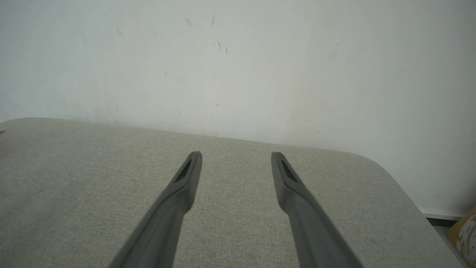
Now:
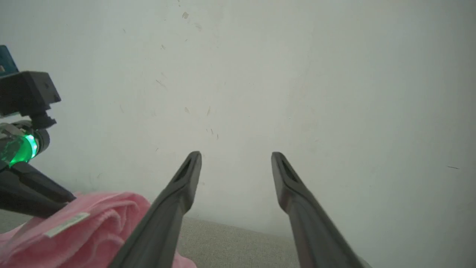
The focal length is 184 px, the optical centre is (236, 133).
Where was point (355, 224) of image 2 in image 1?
[370, 132]
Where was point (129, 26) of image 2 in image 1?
out of view
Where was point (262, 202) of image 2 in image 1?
[277, 117]
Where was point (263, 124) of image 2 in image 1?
[276, 30]
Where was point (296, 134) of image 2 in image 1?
[315, 39]
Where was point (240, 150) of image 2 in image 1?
[252, 65]
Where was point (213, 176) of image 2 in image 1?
[226, 96]
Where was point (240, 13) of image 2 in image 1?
out of view
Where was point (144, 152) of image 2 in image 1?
[153, 78]
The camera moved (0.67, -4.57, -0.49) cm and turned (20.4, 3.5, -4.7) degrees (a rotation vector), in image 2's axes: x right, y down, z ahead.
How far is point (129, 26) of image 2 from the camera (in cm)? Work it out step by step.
In image 1: out of view, so can't triangulate
Depth ≈ 49.5 cm
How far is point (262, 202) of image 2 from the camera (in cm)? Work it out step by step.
In image 1: (277, 117)
Lens distortion: small
With the camera's turn undone = (277, 117) rotated by (-20.4, -3.5, 4.7) degrees = (265, 187)
Shift in y = 187 - 202 = -15 px
Pixels from centre = 187 - 133 = 54 px
Depth = (focal length × move down - pixels from centre × move ahead) / shift = (184 × (-4.57) - 54 × (-0.49)) / (-15) = (-840.88 - (-26.46)) / (-15) = -814.42 / (-15) = 54.3 cm
